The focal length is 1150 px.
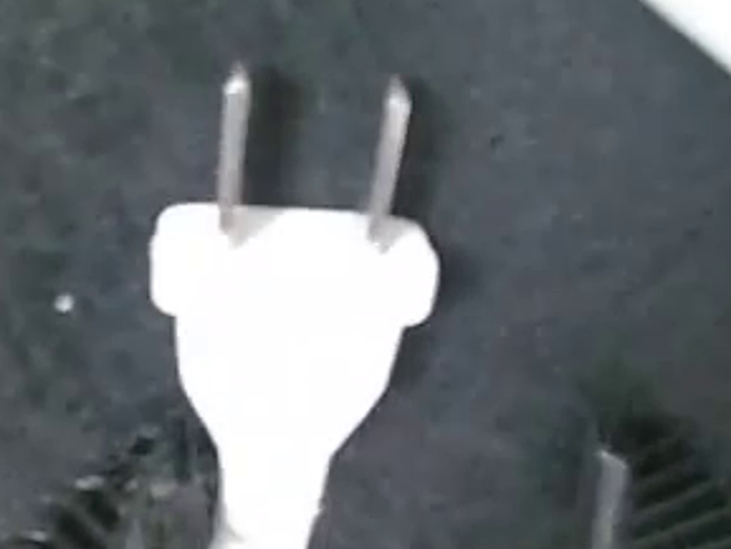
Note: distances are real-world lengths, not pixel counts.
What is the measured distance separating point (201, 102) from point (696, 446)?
6.0 cm

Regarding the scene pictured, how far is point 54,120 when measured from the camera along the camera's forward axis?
9.9 cm

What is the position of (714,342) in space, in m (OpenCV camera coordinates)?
(0.033, 0.007, 0.113)

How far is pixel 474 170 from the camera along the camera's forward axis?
104 mm

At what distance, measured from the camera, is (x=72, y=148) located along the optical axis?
0.328 feet

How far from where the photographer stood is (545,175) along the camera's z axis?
10.4cm

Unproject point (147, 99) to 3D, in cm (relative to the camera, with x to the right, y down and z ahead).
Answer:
(-1.9, -1.5, 9.9)

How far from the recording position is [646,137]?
0.104 metres

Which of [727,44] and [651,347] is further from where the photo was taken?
[651,347]

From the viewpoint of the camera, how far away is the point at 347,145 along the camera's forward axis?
10.2 cm

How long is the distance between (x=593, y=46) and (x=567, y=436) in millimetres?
39

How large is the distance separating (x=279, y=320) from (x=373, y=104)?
0.021 metres

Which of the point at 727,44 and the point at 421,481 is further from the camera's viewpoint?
the point at 421,481

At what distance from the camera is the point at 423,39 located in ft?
0.323

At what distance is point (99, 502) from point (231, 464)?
0.013 m

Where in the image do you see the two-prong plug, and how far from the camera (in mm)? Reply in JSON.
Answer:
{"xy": [289, 330], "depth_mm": 102}

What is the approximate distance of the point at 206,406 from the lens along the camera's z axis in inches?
4.16
